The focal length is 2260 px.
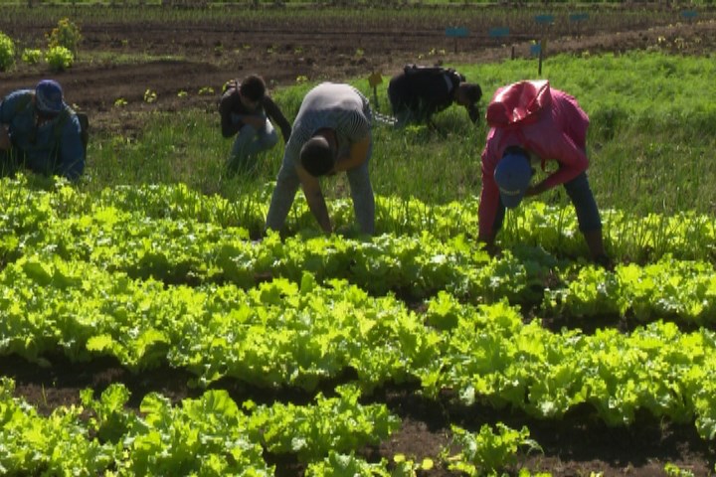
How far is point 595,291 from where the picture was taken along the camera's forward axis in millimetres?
12930

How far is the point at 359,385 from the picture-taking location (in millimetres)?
10977

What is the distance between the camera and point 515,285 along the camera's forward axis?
1330 centimetres

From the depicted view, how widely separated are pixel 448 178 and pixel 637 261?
172 inches

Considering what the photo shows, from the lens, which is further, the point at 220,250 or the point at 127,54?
the point at 127,54

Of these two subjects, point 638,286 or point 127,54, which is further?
point 127,54

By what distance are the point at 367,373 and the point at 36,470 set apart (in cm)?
209

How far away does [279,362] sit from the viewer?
10984mm

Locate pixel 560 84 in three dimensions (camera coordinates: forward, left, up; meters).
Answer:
(27.52, -2.46, 1.87)

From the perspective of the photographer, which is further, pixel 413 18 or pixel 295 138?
pixel 413 18

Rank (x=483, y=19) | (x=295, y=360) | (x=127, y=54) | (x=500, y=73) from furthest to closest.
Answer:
(x=483, y=19) > (x=127, y=54) > (x=500, y=73) > (x=295, y=360)

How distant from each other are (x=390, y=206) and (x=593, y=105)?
351 inches

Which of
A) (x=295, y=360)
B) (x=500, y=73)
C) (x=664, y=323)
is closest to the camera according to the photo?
(x=295, y=360)

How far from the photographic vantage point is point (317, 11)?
66625 mm

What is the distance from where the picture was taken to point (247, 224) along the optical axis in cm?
1669

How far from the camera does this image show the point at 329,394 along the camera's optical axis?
11234mm

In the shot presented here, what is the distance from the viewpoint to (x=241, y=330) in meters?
11.2

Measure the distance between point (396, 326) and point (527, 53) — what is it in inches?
1117

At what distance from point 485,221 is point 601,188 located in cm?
366

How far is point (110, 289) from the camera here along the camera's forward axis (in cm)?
1267

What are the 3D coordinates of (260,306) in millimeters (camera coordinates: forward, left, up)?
(12125, 525, -365)

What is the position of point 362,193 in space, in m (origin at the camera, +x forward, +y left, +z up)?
(14.96, -0.03, 0.30)

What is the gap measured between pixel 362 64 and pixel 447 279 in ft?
83.6
